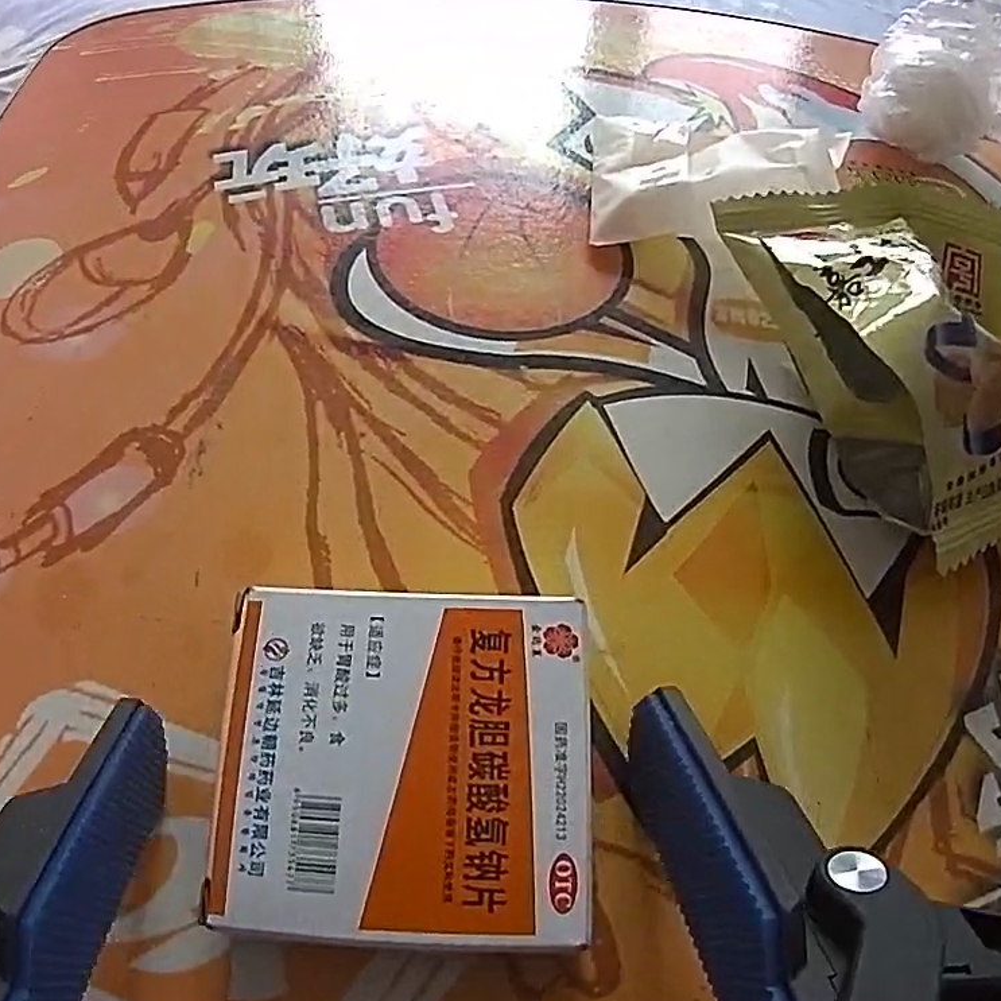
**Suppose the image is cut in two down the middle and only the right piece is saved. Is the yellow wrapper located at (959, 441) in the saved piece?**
Yes.

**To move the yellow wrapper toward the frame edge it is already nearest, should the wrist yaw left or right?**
Left.

